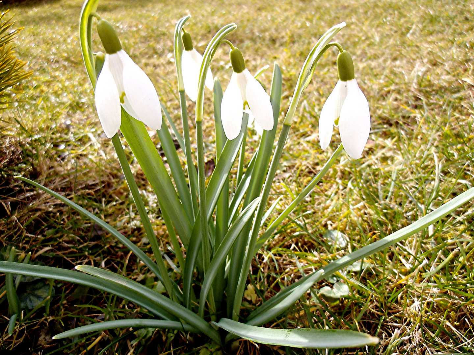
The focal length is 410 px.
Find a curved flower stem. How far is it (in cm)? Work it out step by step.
Location: (143, 214)
Endpoints: (114, 136), (171, 296)
Size in the image = √((171 − 114)² + (296 − 136)²) = 170 px
Physical size ≈ 5.8 cm
Distance from the camera = focal length × physical size / size in the image = 410 × 5.8 / 170 = 14.0 cm
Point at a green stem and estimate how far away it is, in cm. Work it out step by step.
Location: (258, 222)
Endpoints: (232, 317), (285, 124)
Size in the image = √((285 − 232)² + (317 − 124)²) = 200 px
Physical size ≈ 7.1 cm
Distance from the camera = focal length × physical size / size in the image = 410 × 7.1 / 200 = 14.6 cm
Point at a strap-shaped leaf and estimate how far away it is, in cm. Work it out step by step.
Location: (211, 205)
Endpoints: (184, 301), (243, 120)
Size in the image = √((243 − 184)² + (301 − 120)²) = 190 px
Physical size ≈ 7.7 cm
Distance from the camera = focal length × physical size / size in the image = 410 × 7.7 / 190 = 16.6 cm
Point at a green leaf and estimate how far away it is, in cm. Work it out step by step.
Location: (254, 190)
Endpoints: (227, 313), (278, 66)
Size in the image = √((278 − 227)² + (313 − 66)²) = 252 px
Physical size ≈ 10.6 cm
Distance from the camera = focal length × physical size / size in the image = 410 × 10.6 / 252 = 17.2 cm
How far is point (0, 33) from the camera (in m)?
0.200
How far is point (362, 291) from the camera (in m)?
0.190
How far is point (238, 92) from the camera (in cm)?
12.4
